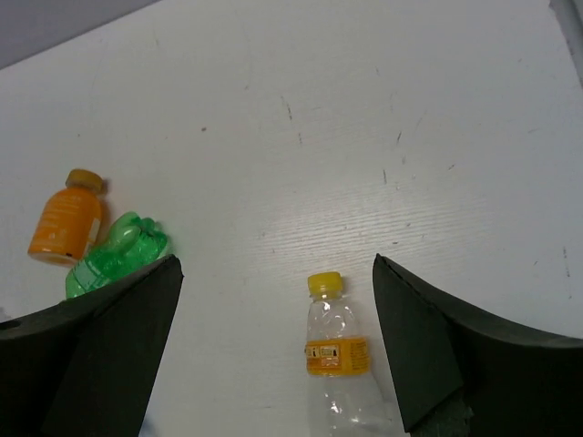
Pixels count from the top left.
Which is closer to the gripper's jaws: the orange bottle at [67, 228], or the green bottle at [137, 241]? The green bottle
